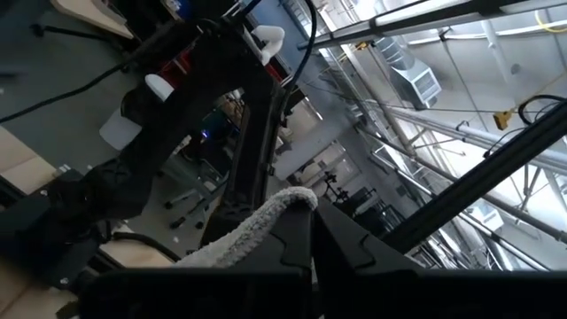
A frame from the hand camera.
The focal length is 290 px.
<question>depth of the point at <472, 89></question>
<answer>3.388m</answer>
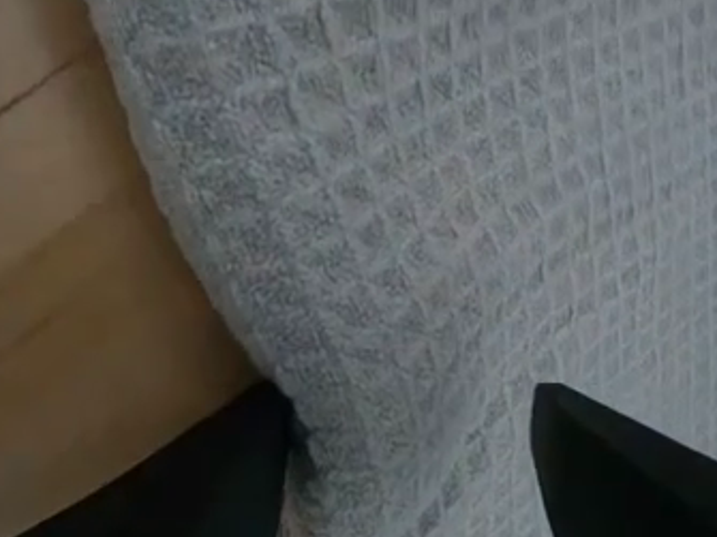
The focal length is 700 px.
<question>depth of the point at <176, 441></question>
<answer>0.080m</answer>
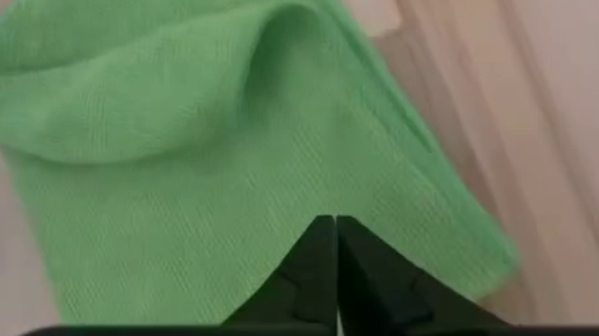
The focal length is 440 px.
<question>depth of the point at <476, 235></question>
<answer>0.137m</answer>
